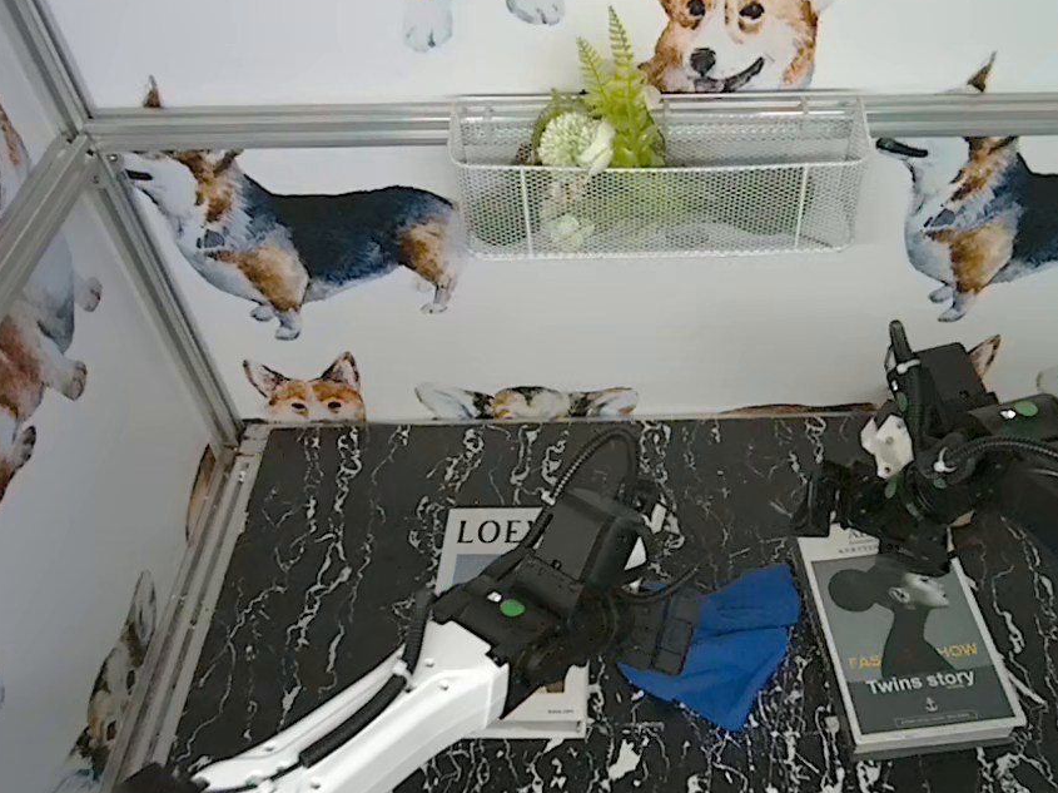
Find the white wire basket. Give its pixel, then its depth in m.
(790, 171), 0.856 m
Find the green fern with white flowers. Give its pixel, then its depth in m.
(611, 124), 0.833 m
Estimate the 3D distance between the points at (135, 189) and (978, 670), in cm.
102.3
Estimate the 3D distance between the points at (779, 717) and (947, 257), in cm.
57.3
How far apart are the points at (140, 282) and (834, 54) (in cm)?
78.8
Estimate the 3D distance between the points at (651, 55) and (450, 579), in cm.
58.2
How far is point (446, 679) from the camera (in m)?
0.548
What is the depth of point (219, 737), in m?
0.960
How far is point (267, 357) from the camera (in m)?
1.191
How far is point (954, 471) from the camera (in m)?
0.658
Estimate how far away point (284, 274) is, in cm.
109.8
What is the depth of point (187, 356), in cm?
114.1
